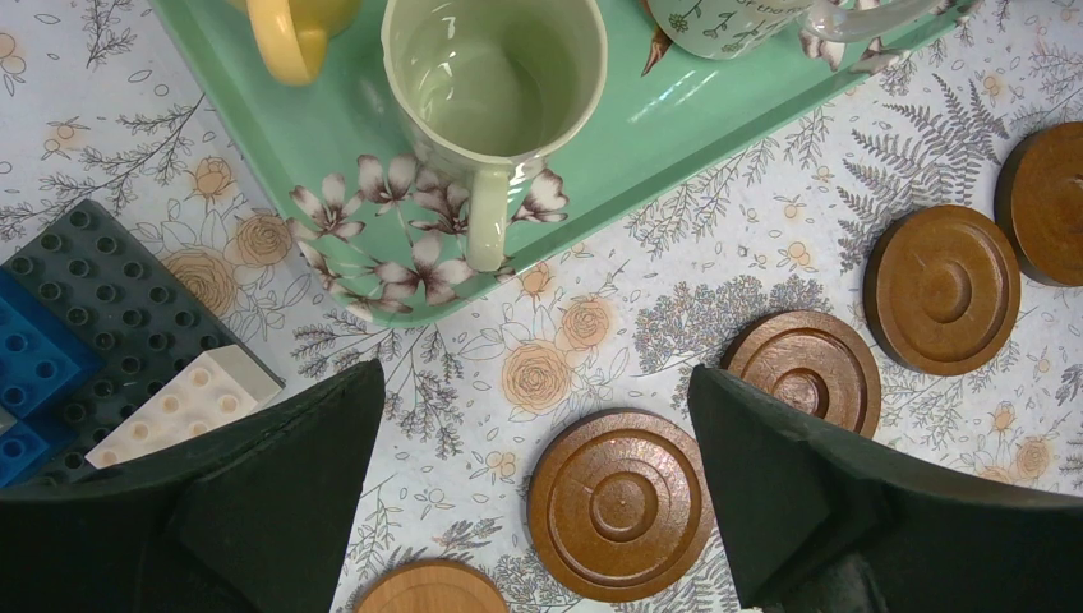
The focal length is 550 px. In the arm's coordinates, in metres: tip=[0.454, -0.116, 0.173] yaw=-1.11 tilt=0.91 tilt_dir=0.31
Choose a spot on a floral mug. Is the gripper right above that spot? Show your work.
Floral mug: pixel (715, 28)
Where the gripper would land: (487, 353)
Gap right in the image ~ 0.112 m
Gap up in the image ~ 0.167 m
Image right, in the arm's axes = (cos(yaw), sin(yaw)) = (cos(-1.11), sin(-1.11)) = (0.445, -0.896)
Image up, in the arm's axes = (-sin(yaw), cos(yaw)) = (0.896, 0.445)
Move = gap right * image right + gap up * image up = 0.112 * (0.445, -0.896) + 0.167 * (0.896, 0.445) = (0.199, -0.026) m
Goal = tip + move = (0.454, -0.116) + (0.199, -0.026) = (0.653, -0.142) m
Distance to move = sqrt(0.199**2 + (-0.026)**2) = 0.201 m
Lined up (within 0.02 m)? 0.201 >= 0.02, so no
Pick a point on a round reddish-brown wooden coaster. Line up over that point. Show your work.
Round reddish-brown wooden coaster: pixel (941, 271)
Where the gripper would land: (487, 353)
Gap right in the image ~ 0.291 m
Gap up in the image ~ 0.050 m
Image right, in the arm's axes = (cos(yaw), sin(yaw)) = (cos(-1.11), sin(-1.11)) = (0.445, -0.896)
Image up, in the arm's axes = (-sin(yaw), cos(yaw)) = (0.896, 0.445)
Move = gap right * image right + gap up * image up = 0.291 * (0.445, -0.896) + 0.050 * (0.896, 0.445) = (0.174, -0.238) m
Goal = tip + move = (0.454, -0.116) + (0.174, -0.238) = (0.628, -0.354) m
Distance to move = sqrt(0.174**2 + (-0.238)**2) = 0.295 m
Lined up to begin with (within 0.02 m)? 0.295 >= 0.02, so no
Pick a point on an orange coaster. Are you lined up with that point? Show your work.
Orange coaster: pixel (431, 586)
Where the gripper would land: (487, 353)
Gap right in the image ~ -0.031 m
Gap up in the image ~ -0.125 m
Image right, in the arm's axes = (cos(yaw), sin(yaw)) = (cos(-1.11), sin(-1.11)) = (0.445, -0.896)
Image up, in the arm's axes = (-sin(yaw), cos(yaw)) = (0.896, 0.445)
Move = gap right * image right + gap up * image up = -0.031 * (0.445, -0.896) + (-0.125) * (0.896, 0.445) = (-0.126, -0.028) m
Goal = tip + move = (0.454, -0.116) + (-0.126, -0.028) = (0.328, -0.144) m
Distance to move = sqrt((-0.126)**2 + (-0.028)**2) = 0.129 m
Lined up (within 0.02 m)? 0.129 >= 0.02, so no
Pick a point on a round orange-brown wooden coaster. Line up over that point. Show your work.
Round orange-brown wooden coaster: pixel (798, 354)
Where the gripper would land: (487, 353)
Gap right in the image ~ 0.186 m
Gap up in the image ~ -0.002 m
Image right, in the arm's axes = (cos(yaw), sin(yaw)) = (cos(-1.11), sin(-1.11)) = (0.445, -0.896)
Image up, in the arm's axes = (-sin(yaw), cos(yaw)) = (0.896, 0.445)
Move = gap right * image right + gap up * image up = 0.186 * (0.445, -0.896) + (-0.002) * (0.896, 0.445) = (0.081, -0.168) m
Goal = tip + move = (0.454, -0.116) + (0.081, -0.168) = (0.535, -0.284) m
Distance to move = sqrt(0.081**2 + (-0.168)**2) = 0.187 m
Lined up to begin with (within 0.02 m)? 0.187 >= 0.02, so no
